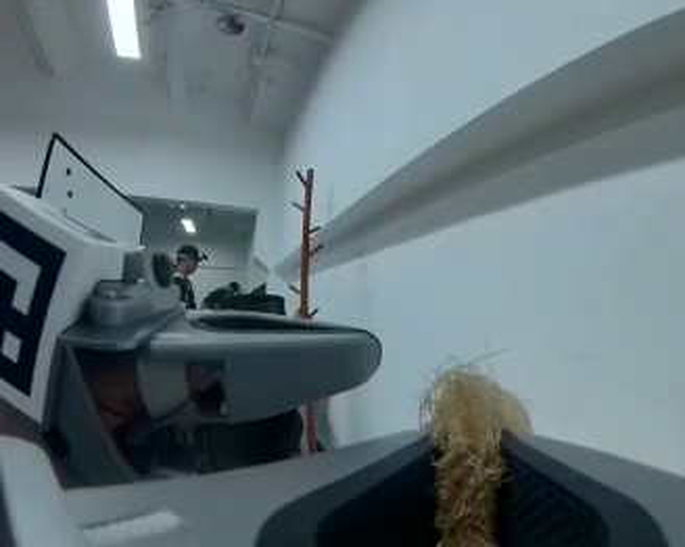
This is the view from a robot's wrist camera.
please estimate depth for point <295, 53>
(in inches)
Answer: Roughly 96.0 inches.
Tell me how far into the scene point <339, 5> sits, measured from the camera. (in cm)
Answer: Roughly 187.8 centimeters.
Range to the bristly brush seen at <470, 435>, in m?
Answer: Roughly 0.085 meters.
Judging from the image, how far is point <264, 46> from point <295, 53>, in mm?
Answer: Roughly 268 millimeters.
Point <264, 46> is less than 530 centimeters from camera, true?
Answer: Yes.
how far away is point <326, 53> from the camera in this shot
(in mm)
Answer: Roughly 2169 millimeters.
